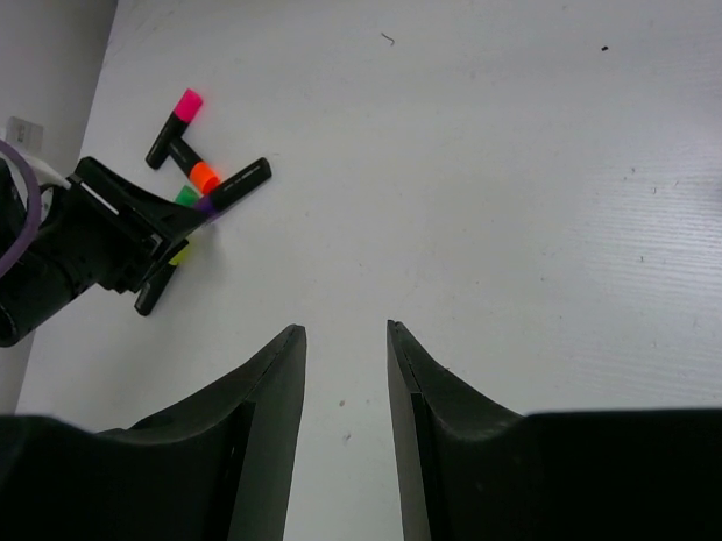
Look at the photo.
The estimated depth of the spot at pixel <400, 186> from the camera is 38.3 centimeters.
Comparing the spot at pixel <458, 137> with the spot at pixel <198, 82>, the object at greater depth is the spot at pixel <198, 82>.
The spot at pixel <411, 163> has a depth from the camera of 38.0 centimeters.
